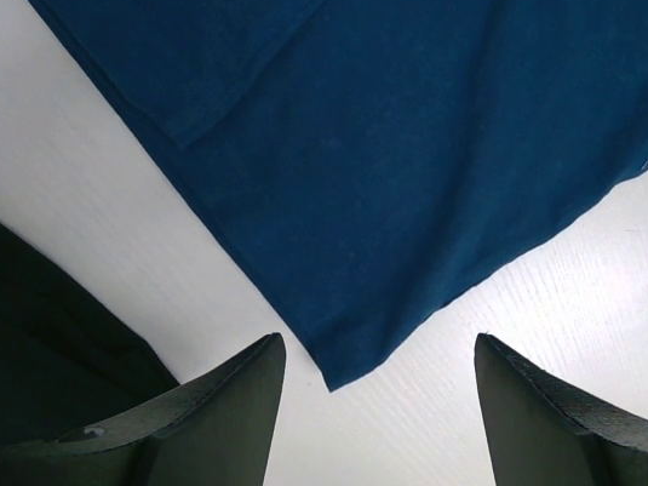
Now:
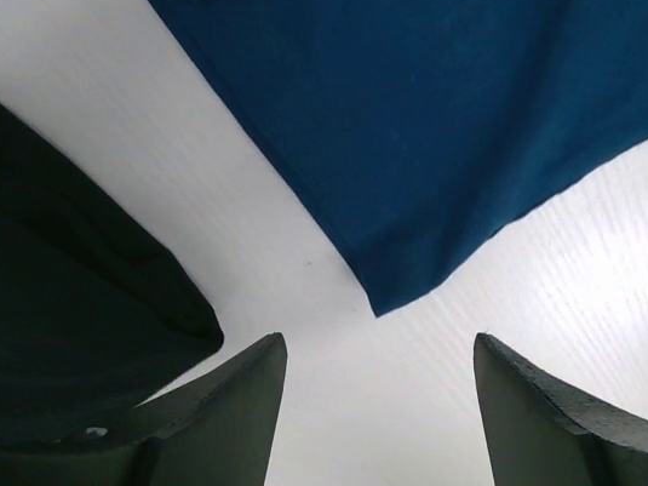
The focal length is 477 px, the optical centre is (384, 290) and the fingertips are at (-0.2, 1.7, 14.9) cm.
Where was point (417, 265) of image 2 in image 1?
[364, 346]
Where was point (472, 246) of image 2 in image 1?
[408, 330]
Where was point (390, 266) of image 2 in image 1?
[341, 347]
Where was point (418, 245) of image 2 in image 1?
[364, 331]
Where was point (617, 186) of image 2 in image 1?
[519, 278]
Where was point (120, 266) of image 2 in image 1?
[103, 358]
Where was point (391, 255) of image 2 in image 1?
[342, 339]
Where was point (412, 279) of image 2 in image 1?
[360, 358]
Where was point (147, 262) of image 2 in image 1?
[125, 352]
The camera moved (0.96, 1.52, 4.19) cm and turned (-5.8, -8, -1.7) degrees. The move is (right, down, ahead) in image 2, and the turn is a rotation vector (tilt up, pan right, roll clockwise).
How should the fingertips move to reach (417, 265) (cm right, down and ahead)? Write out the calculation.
Match in image 1: (364, 346)
Lens distortion: small
Corrected for the turn = (364, 346) rotated by (5.8, 8, 1.7) degrees = (430, 298)
Parallax in y = 298 − 265 = 33 px
Pixels from centre = 298 − 290 = 8 px
Depth = (focal length × move down − pixels from centre × move ahead) / parallax = (477 × 1.52 − 8 × 4.19) / 33 = (725.04 − 33.52) / 33 = 691.52 / 33 = 21.0 cm
Right of the camera = (x − centre x) × depth / focal length = (417 − 384) × 21.0 / 477 = 1.5 cm
Down from the camera = (y − centre y) × depth / focal length = (265 − 290) × 21.0 / 477 = -1.1 cm
Offset = (right, down, depth) − fingertips = (1.5, -1.1, 21.0) − (-0.2, 1.7, 14.9) = (1.7, -2.8, 6.1) cm
Would closing now pinch that exact spot? no
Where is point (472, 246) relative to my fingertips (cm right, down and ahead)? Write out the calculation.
Match in image 1: (408, 330)
Lens distortion: small
Corrected for the turn = (408, 330) rotated by (5.8, 8, 1.7) degrees = (475, 284)
Parallax in y = 284 − 246 = 38 px
Pixels from centre = 284 − 290 = -6 px
Depth = (focal length × move down − pixels from centre × move ahead) / parallax = (477 × 1.52 − (-6) × 4.19) / 38 = (725.04 − (-25.14)) / 38 = 750.18 / 38 = 19.7 cm
Right of the camera = (x − centre x) × depth / focal length = (472 − 384) × 19.7 / 477 = 3.6 cm
Down from the camera = (y − centre y) × depth / focal length = (246 − 290) × 19.7 / 477 = -1.8 cm
Offset = (right, down, depth) − fingertips = (3.6, -1.8, 19.7) − (-0.2, 1.7, 14.9) = (3.8, -3.5, 4.8) cm
Would closing now pinch that exact spot? no
